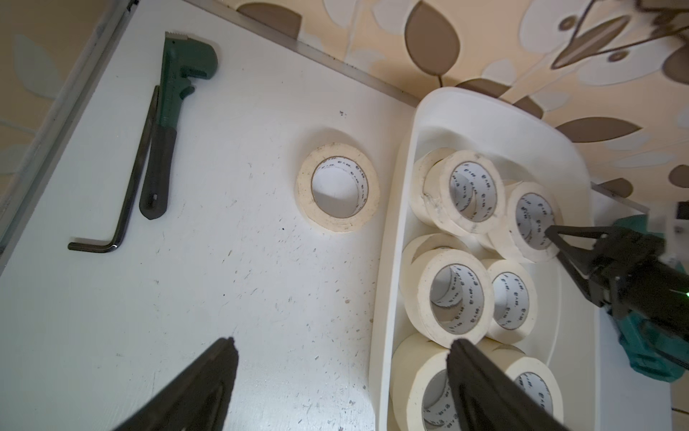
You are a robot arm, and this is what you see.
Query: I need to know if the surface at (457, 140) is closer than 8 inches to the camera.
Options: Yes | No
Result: No
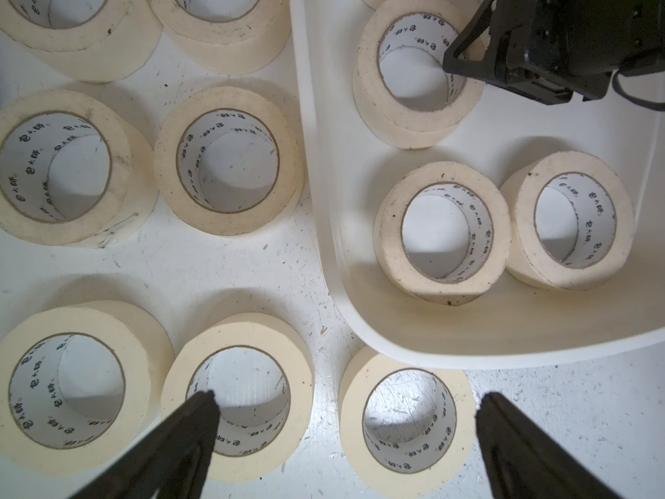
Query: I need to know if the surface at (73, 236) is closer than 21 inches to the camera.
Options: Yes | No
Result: Yes
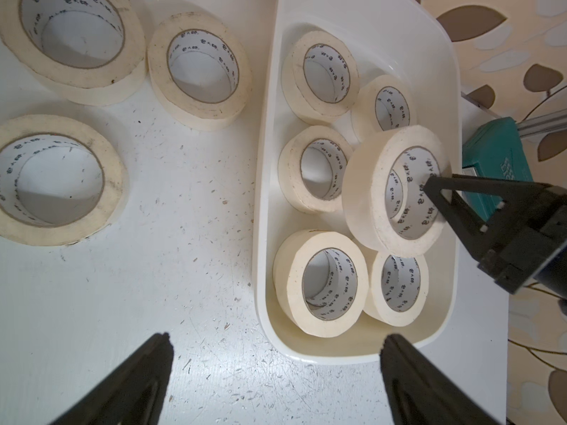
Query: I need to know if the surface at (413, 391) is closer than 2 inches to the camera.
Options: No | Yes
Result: No
